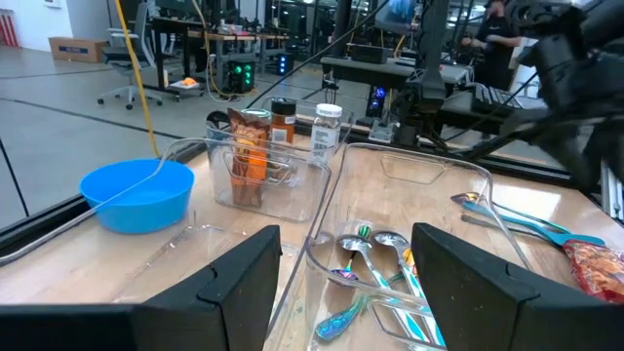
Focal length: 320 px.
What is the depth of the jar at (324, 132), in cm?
54.5
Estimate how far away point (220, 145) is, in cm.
38.9
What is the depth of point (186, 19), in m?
3.45
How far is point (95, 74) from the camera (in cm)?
397.6
